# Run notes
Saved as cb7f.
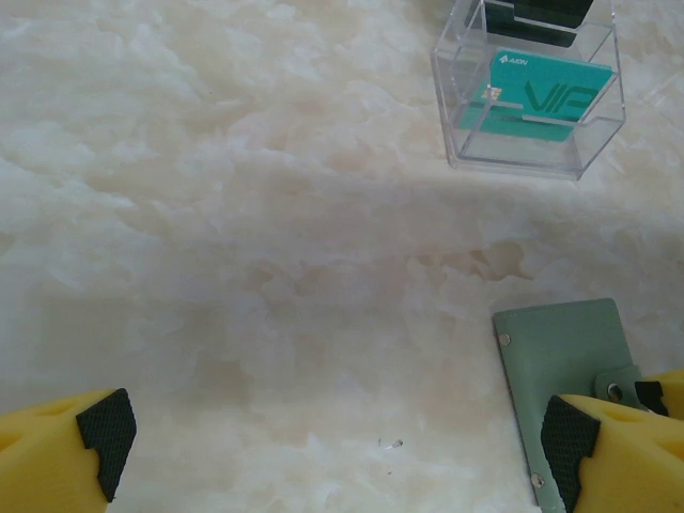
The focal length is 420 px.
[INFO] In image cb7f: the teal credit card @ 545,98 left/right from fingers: Right by 13.5 cm
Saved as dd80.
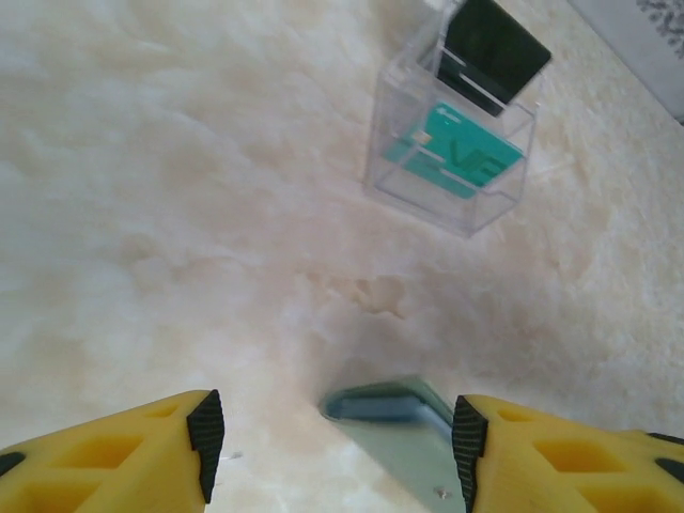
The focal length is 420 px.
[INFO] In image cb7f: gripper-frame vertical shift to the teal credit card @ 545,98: Up by 4.7 cm
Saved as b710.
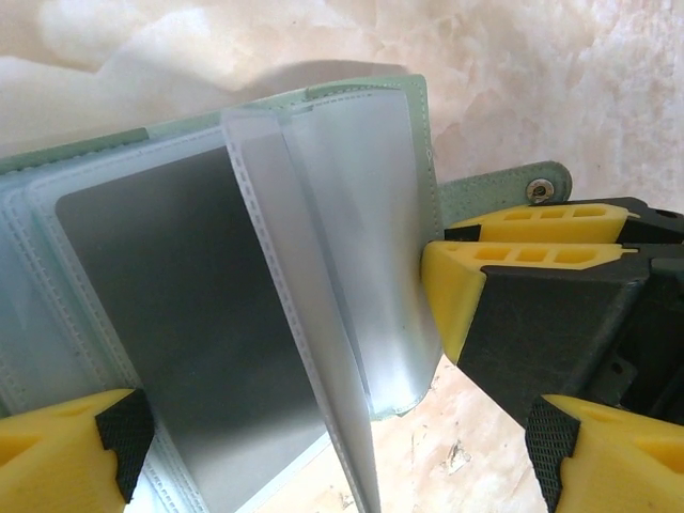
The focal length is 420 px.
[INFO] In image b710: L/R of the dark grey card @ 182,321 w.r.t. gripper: Left
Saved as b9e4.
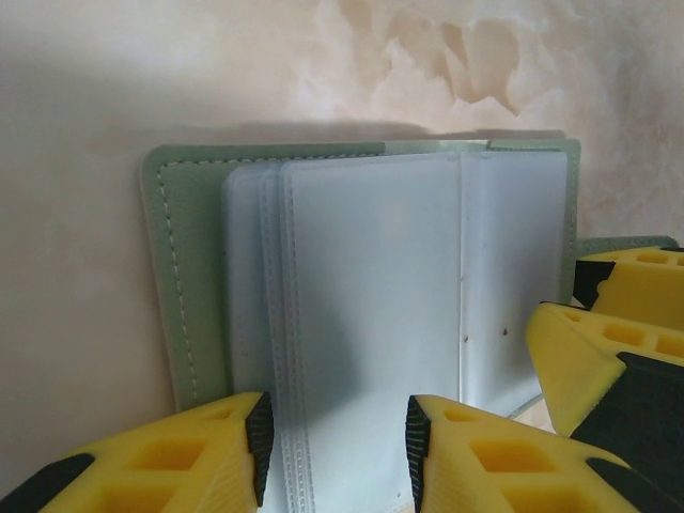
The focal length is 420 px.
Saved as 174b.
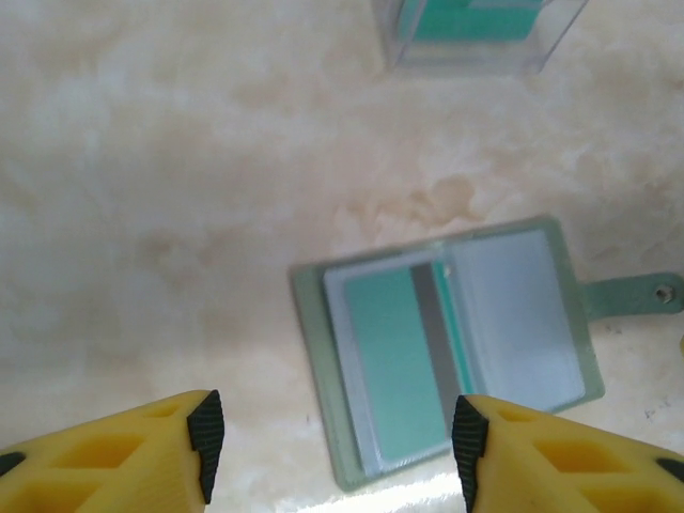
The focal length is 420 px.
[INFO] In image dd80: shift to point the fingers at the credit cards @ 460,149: Right by 8.2 cm, up by 1.5 cm
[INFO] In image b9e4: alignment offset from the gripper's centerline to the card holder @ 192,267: Left by 2.9 cm, up by 3.4 cm
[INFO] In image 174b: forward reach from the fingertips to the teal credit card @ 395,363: 8.7 cm
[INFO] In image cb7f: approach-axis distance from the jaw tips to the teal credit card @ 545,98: 22.2 cm
